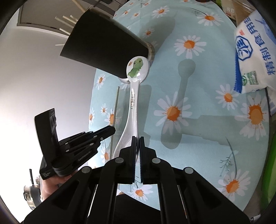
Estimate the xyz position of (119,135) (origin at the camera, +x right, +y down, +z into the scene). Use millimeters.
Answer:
(-41, 48, 239)

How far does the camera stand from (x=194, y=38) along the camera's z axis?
13.7cm

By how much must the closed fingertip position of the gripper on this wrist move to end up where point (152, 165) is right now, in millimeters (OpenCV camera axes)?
(11, 3, -55)

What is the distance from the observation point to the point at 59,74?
3.434ft

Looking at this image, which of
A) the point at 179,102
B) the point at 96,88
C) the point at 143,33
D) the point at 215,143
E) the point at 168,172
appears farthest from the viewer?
the point at 96,88

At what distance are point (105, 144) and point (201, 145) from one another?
232 mm

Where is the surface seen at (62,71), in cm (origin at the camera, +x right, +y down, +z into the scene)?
(-99.8, -58.0, 106.9)

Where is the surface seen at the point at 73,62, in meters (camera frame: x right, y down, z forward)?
(-0.905, -0.746, 1.174)

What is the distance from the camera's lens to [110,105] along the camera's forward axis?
0.275 m

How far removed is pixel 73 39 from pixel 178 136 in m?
0.213

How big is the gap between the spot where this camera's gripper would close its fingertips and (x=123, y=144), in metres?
0.019

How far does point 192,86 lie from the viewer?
0.466ft

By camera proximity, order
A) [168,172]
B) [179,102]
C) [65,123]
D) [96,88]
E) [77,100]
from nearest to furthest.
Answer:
[168,172] → [179,102] → [96,88] → [65,123] → [77,100]

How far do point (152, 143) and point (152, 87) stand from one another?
4.04 inches

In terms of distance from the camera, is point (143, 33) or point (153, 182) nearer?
point (153, 182)

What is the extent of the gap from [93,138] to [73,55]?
154mm

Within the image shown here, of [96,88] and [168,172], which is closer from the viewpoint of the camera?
[168,172]

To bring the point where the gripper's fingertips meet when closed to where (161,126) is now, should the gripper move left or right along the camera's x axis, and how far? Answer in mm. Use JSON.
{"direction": "right", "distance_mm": 40}

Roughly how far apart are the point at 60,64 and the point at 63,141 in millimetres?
1420

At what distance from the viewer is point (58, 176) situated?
116mm

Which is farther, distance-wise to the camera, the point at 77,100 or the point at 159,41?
the point at 77,100

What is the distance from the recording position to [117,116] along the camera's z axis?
0.250 metres

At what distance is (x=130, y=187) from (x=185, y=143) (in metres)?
0.158

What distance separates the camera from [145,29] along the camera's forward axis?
0.227 m

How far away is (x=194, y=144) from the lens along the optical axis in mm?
132

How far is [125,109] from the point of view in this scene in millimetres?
235

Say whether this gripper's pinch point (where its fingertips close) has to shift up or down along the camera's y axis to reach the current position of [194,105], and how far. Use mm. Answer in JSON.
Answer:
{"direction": "up", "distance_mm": 49}
